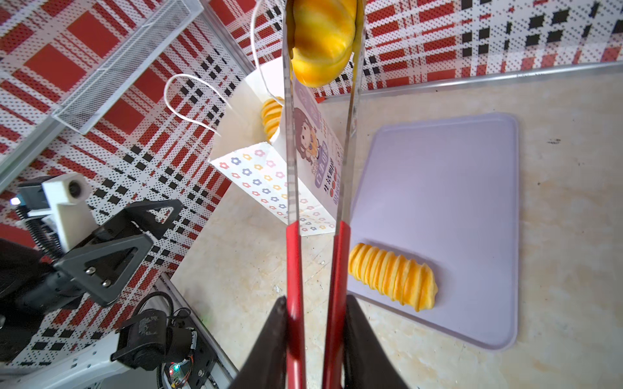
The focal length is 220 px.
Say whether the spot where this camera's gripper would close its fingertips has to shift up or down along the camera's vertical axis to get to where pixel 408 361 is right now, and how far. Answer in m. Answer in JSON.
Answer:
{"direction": "down", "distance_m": 0.179}

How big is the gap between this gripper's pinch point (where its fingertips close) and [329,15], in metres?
0.147

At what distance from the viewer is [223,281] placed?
57.4 cm

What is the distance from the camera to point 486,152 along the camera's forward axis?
0.396m

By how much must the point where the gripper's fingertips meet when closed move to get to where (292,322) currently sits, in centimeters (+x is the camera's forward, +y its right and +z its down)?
(-1.8, -0.7, -0.7)

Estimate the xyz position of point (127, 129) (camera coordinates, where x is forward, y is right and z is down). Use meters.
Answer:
(0.618, -0.535, -0.160)

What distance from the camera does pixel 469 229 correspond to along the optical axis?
34.9 centimetres

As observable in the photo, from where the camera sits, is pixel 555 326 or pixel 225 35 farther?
pixel 225 35

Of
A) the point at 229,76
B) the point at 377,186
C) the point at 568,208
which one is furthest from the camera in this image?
the point at 229,76

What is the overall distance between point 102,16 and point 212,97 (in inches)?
11.88

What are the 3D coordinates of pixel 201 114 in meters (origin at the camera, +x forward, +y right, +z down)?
(0.760, -0.398, -0.245)

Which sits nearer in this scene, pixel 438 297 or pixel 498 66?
pixel 438 297

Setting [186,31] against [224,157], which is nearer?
[224,157]

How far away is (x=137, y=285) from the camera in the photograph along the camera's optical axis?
0.691 metres

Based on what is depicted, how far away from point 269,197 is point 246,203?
34.6 centimetres

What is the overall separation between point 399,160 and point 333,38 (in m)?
0.393

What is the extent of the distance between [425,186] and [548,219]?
0.556 feet

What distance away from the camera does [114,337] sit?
0.414 meters

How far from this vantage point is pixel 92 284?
0.243m

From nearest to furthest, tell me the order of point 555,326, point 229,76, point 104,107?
point 555,326 < point 104,107 < point 229,76

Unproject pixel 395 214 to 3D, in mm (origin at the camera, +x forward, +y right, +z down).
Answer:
(422, 154, 45)

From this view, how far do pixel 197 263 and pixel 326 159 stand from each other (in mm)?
532

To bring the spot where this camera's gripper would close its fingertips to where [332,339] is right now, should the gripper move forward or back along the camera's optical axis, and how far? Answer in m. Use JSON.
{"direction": "back", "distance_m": 0.022}

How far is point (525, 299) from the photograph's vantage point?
0.282 metres

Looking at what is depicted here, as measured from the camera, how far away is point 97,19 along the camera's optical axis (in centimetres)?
54.2

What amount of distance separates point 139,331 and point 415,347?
0.495m

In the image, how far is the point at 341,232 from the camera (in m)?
0.087
